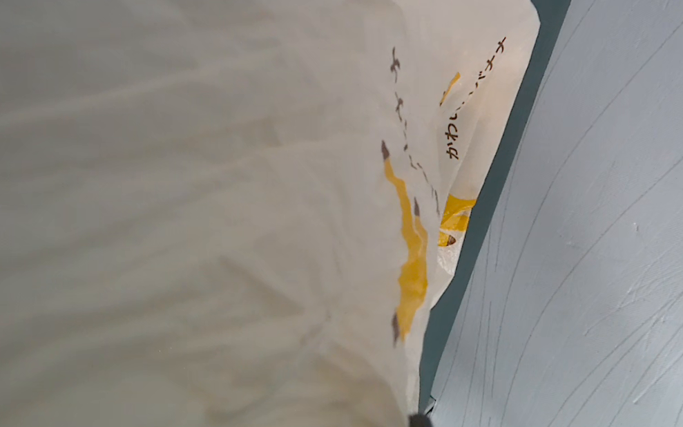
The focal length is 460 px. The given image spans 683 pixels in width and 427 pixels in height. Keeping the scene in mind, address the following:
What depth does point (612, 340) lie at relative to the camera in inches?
21.59

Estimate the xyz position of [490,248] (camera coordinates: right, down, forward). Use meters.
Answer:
(0.214, 0.045, 0.637)

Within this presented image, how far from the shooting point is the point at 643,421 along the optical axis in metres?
0.532

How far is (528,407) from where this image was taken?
0.618 metres

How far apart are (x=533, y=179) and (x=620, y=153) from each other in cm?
11.1

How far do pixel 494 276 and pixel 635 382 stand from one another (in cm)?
20.8

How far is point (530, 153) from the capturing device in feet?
1.949

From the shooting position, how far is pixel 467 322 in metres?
0.664

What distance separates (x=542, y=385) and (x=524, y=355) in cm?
4.2

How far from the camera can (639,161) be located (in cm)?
51.5

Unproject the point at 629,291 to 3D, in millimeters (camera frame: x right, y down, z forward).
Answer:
(356, 90, 532)

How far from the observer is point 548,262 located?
59.1 centimetres

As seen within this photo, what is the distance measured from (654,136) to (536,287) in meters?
0.230

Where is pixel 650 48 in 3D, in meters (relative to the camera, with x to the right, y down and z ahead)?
(0.368, -0.184, 0.498)

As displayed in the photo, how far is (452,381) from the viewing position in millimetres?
682

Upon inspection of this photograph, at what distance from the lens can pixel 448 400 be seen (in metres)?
0.687

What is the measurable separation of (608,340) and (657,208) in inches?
6.56
